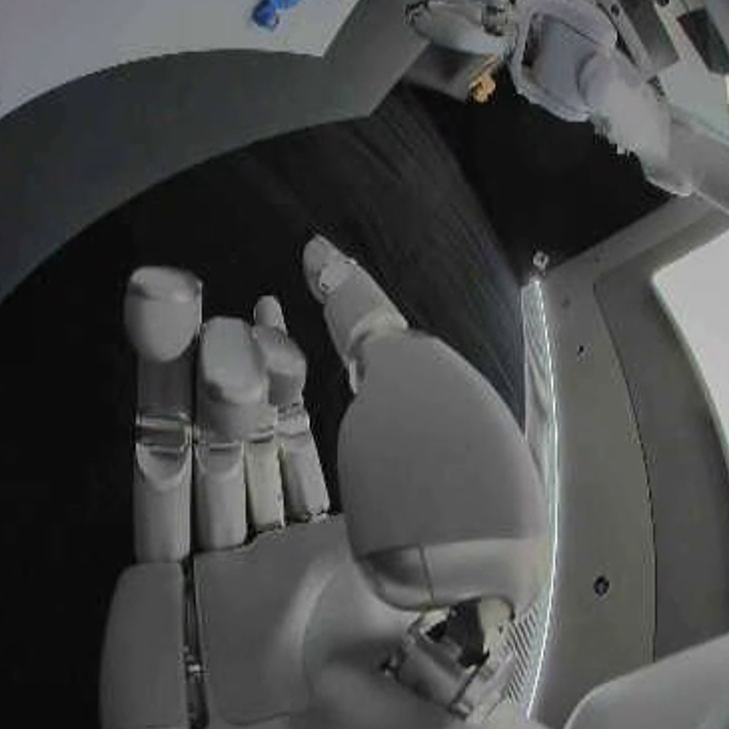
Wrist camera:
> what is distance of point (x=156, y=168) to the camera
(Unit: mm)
Approx. 216 millimeters
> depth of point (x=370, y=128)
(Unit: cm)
Approx. 149.0 centimeters
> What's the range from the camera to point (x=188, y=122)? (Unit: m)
Approx. 0.208 meters
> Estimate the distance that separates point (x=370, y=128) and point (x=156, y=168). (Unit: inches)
Approx. 65.7 inches
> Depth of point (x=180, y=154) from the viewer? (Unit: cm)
Approx. 23.6 centimeters
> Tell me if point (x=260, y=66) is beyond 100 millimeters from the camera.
Yep
